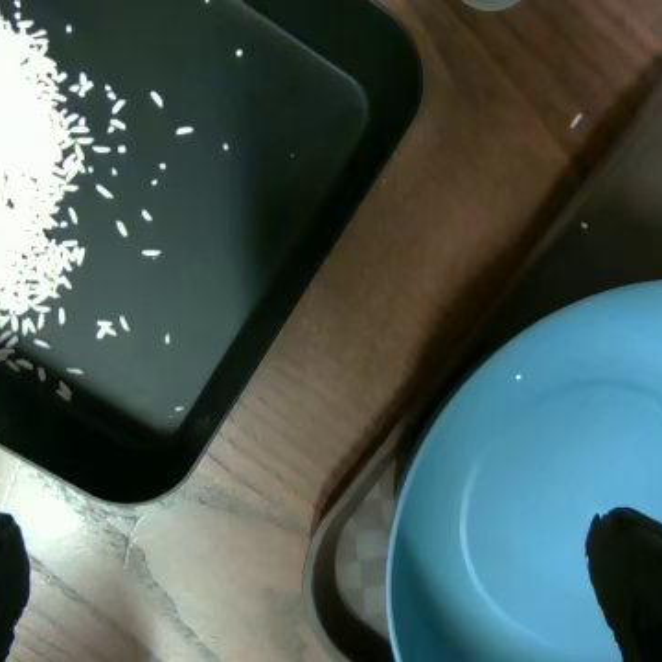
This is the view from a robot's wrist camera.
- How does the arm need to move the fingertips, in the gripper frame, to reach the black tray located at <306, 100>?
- Your fingertips get to the black tray located at <306, 100> if you move the hand 0.0 inches to the right, 2.0 inches up and 6.8 inches forward.
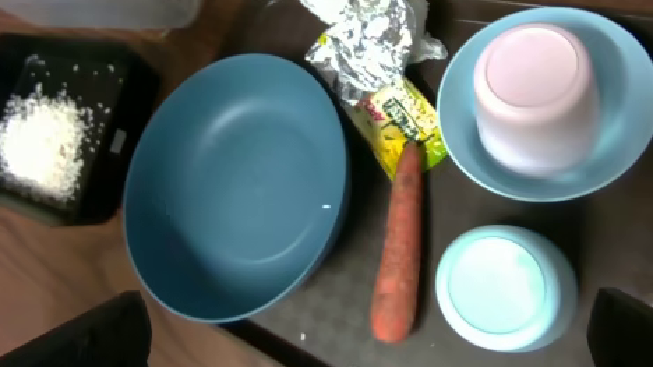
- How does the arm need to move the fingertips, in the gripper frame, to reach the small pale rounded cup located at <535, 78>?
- Your fingertips get to the small pale rounded cup located at <535, 78> if you move the hand 3.4 inches to the right, 0.6 inches up and 5.9 inches forward.
